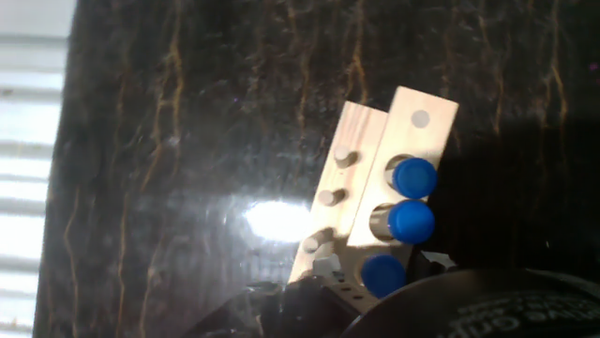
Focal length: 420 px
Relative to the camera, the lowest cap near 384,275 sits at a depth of 0.20m.
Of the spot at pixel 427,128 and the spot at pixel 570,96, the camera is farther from the spot at pixel 570,96.
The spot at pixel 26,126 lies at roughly 0.35m from the camera.
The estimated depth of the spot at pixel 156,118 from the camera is 0.34m.
